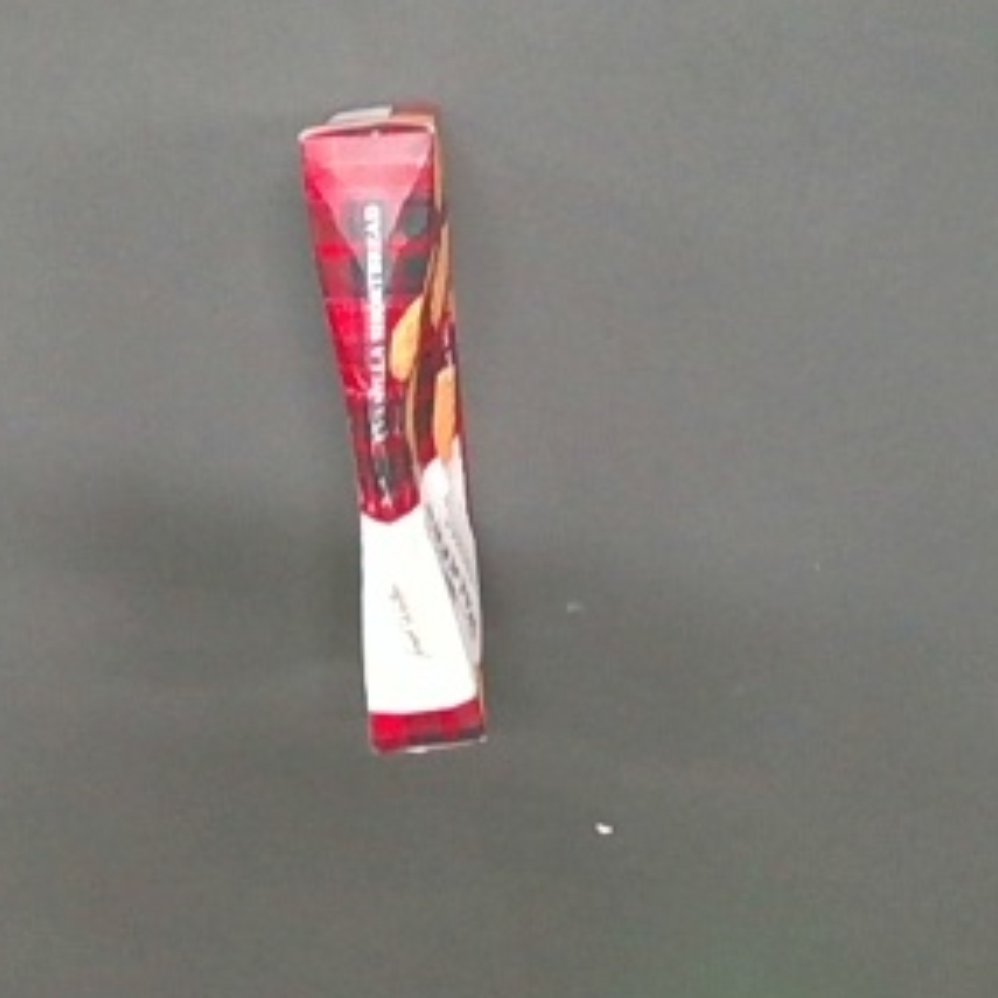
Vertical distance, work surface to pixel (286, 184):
0.0 cm
